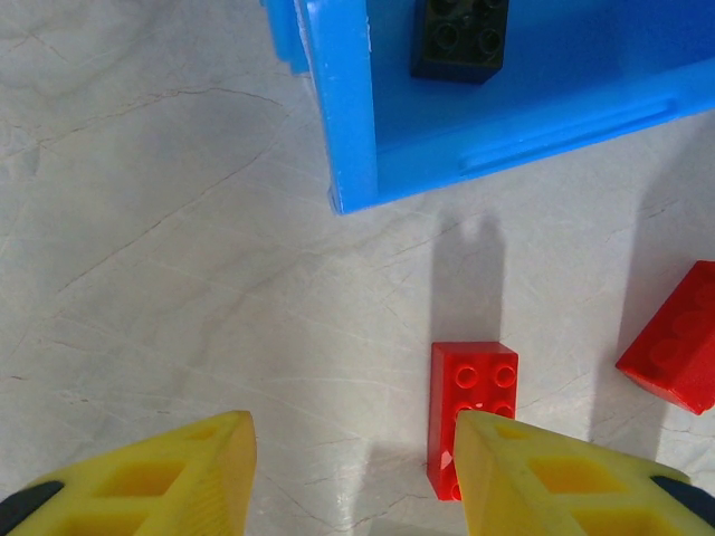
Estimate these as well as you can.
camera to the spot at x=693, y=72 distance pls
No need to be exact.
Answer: About 14 centimeters
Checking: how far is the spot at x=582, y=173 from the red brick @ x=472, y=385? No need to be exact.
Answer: About 11 centimeters
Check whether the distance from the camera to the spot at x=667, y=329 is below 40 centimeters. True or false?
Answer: True
